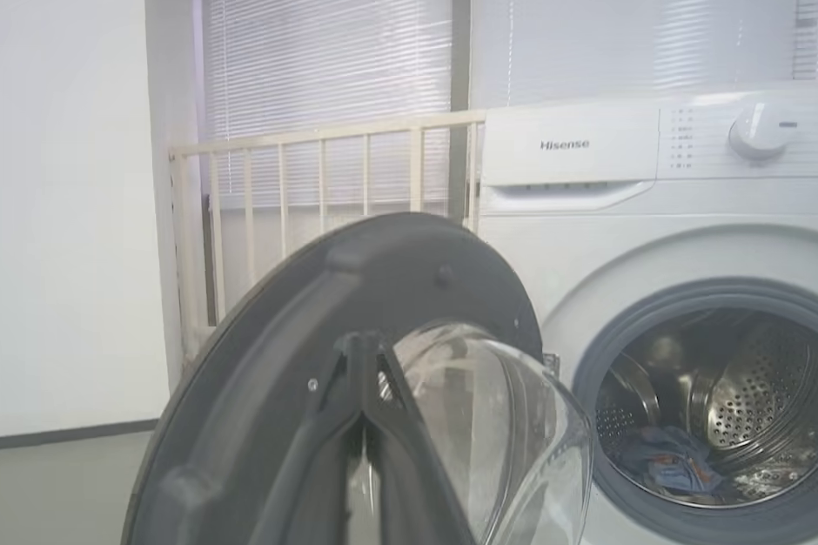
[INFO] the knob at x=763, y=131 breadth: 5.5 cm
